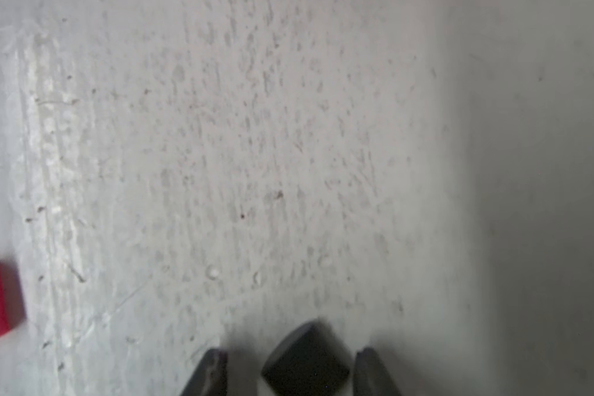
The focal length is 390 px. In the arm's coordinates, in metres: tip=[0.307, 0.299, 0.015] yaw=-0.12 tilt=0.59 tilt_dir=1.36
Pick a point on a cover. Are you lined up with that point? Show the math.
Cover: at (306, 373)
Spot straight below the gripper: (293, 370)
Offset right in the image ≈ 0.004 m
Offset up in the image ≈ -0.001 m
Image right, in the arm's axes = (cos(yaw), sin(yaw)) = (cos(-0.12), sin(-0.12)) = (0.993, -0.120)
Image up, in the arm's axes = (-sin(yaw), cos(yaw)) = (0.120, 0.993)
Move = offset right * image right + offset up * image up = 0.004 * (0.993, -0.120) + (-0.001) * (0.120, 0.993) = (0.004, -0.001) m
Target = tip + move = (0.307, 0.299) + (0.004, -0.001) = (0.311, 0.298) m
Length of the move = sqrt(0.004^2 + (-0.001)^2) = 0.004 m
Lined up (within 0.02 m)? 0.004 < 0.02, so yes
